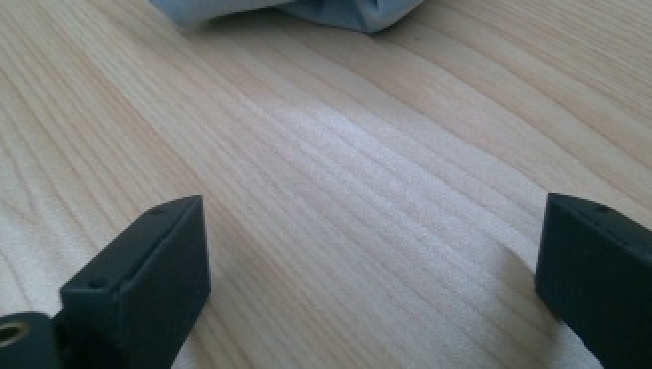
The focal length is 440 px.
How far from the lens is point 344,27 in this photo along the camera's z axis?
140 millimetres

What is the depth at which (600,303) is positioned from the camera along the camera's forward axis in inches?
2.69

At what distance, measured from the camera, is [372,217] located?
0.109 meters

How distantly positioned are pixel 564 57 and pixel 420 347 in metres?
0.102

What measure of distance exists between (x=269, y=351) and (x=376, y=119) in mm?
67

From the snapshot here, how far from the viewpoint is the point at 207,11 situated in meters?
0.129

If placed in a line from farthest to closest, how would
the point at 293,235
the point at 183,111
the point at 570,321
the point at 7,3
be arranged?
the point at 7,3
the point at 183,111
the point at 293,235
the point at 570,321

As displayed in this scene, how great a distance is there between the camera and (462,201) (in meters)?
0.110

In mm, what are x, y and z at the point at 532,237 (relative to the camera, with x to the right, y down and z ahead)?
(50, 13, 105)

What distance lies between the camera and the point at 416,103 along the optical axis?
12.6 cm

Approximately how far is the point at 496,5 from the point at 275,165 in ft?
0.315

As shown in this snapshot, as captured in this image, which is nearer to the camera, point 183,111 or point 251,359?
point 251,359

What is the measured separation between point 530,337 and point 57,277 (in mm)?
108

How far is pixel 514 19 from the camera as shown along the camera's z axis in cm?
14.4

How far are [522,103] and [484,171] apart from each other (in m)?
0.028

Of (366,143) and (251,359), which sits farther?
(366,143)

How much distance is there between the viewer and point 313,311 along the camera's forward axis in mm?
97

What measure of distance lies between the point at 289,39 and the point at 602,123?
0.317 ft

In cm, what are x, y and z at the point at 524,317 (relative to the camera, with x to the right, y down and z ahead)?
(4.4, 2.9, 9.5)

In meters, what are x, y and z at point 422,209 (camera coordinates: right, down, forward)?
(0.024, 0.006, 0.109)

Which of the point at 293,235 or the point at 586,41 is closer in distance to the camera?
the point at 293,235

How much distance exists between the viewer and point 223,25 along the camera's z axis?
145 millimetres

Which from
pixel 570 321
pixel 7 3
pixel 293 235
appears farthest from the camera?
pixel 7 3
